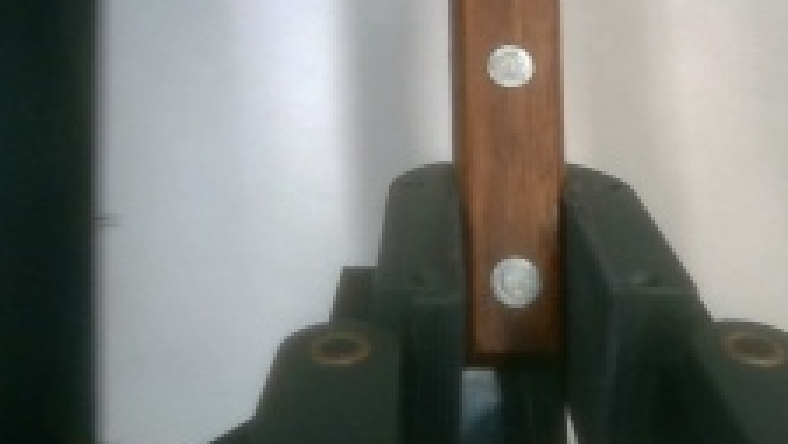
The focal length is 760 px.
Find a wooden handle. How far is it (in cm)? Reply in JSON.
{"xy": [485, 152], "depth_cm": 8.7}
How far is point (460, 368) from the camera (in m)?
0.07
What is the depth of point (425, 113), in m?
0.16
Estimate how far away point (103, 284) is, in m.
0.15
